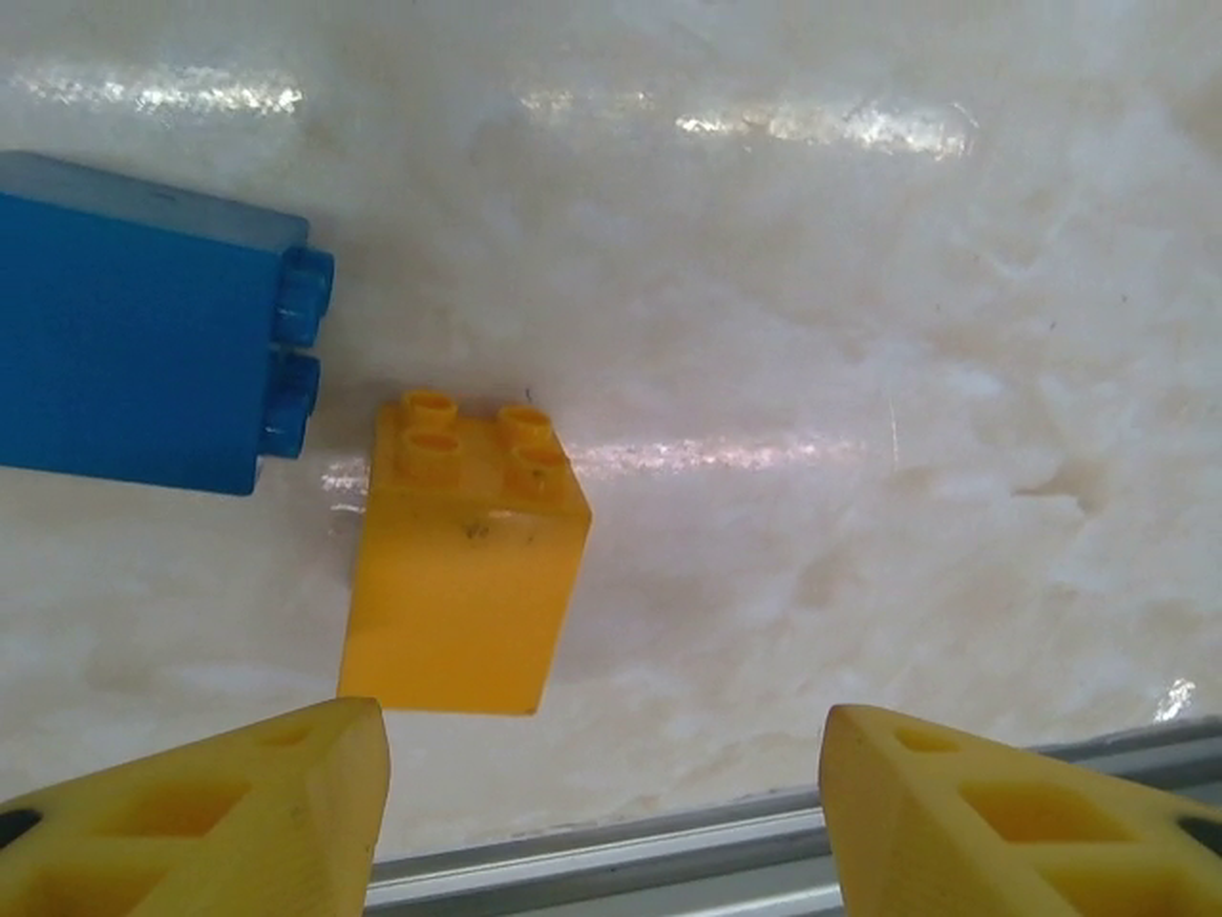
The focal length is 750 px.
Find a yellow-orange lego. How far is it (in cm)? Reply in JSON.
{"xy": [464, 575], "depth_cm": 10.5}
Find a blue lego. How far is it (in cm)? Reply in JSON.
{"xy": [132, 354], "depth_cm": 8.5}
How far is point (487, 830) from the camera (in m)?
0.174
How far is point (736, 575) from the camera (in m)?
0.159
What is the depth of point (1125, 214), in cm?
14.4
